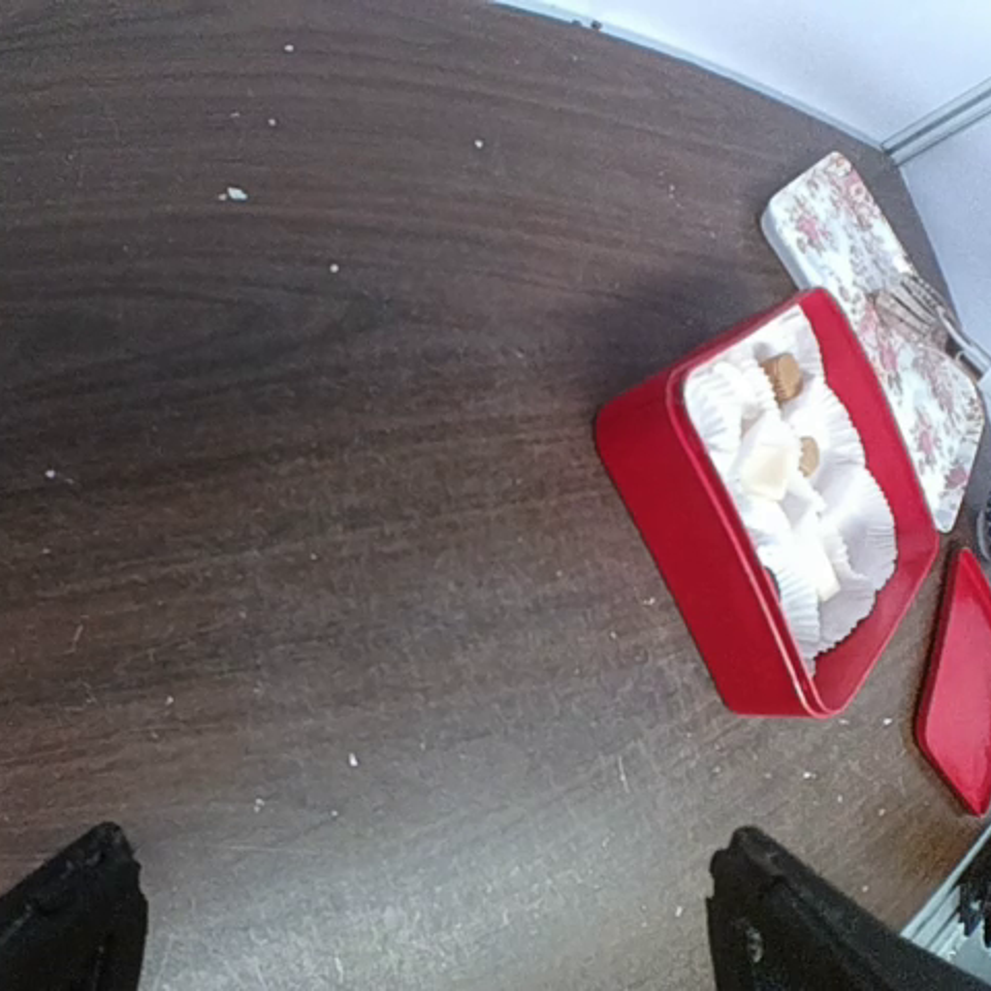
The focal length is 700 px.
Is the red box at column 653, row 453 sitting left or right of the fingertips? right
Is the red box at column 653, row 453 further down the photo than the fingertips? no
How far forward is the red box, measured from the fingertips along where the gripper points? 216 mm
